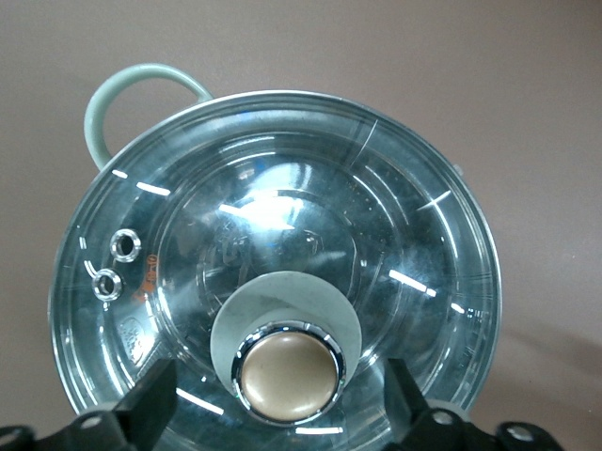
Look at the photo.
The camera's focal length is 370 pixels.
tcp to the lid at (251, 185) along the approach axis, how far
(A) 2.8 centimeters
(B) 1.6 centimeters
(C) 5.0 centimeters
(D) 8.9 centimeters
C
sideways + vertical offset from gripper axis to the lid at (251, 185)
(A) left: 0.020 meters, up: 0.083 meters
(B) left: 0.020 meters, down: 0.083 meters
A
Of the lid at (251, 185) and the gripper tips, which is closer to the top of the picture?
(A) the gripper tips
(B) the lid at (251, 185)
B
